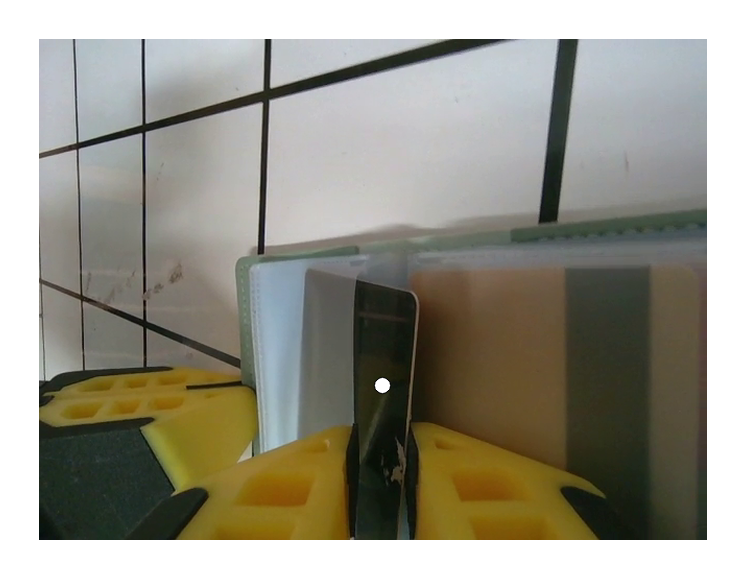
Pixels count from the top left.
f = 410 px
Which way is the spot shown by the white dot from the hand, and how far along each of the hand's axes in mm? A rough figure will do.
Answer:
Right 0mm / up 11mm / forward 8mm.
